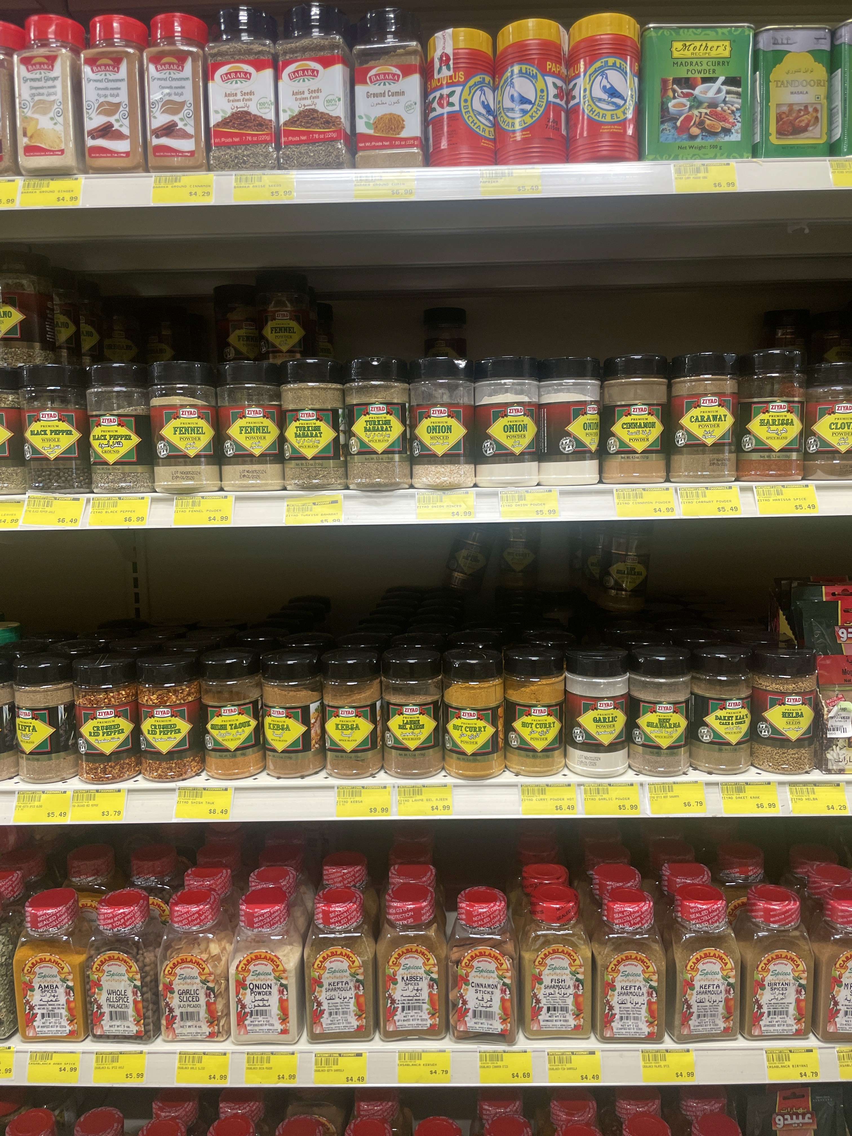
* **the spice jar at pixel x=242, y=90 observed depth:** 74 centimeters.
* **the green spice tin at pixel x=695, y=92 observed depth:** 74 centimeters.
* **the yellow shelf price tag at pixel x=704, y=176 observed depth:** 72 centimeters.
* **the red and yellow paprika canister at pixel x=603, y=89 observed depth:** 73 centimeters.
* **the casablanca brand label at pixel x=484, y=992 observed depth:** 76 centimeters.
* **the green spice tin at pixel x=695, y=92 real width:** 10 centimeters.
